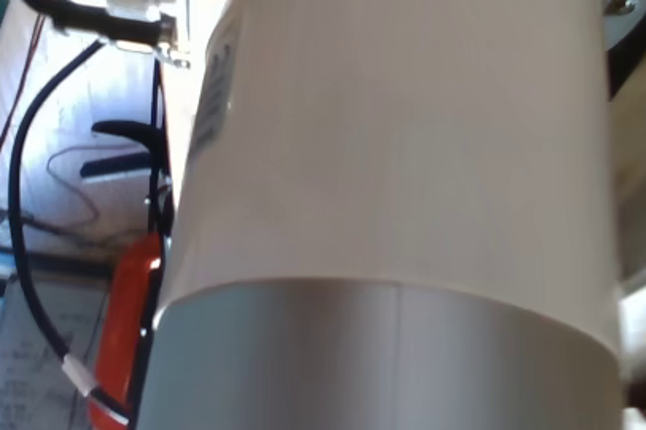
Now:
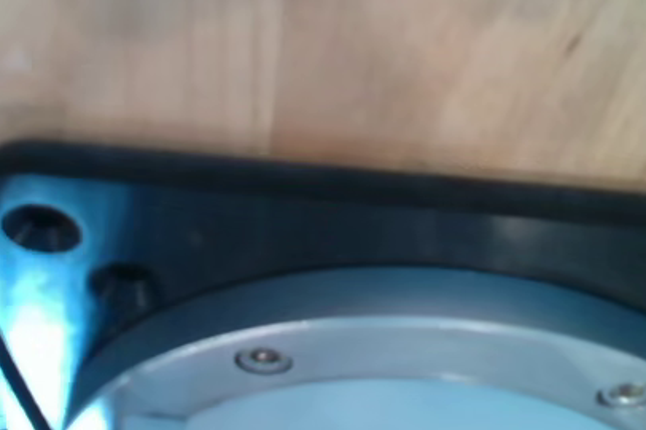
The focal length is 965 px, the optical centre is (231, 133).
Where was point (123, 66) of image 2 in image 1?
out of view
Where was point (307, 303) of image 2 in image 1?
out of view
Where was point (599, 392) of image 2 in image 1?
out of view
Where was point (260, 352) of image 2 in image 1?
out of view
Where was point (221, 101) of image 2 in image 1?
out of view
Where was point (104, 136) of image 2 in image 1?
out of view
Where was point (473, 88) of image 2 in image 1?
out of view
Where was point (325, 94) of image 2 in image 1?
out of view
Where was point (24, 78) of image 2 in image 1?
out of view
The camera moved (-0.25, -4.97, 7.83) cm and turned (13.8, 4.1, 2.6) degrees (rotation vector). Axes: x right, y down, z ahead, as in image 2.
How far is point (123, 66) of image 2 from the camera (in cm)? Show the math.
In image 1: out of view, so can't triangulate
Depth by eye: about 12.1 cm
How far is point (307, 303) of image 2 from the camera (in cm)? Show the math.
In image 1: out of view, so can't triangulate
Depth by eye: about 13.5 cm
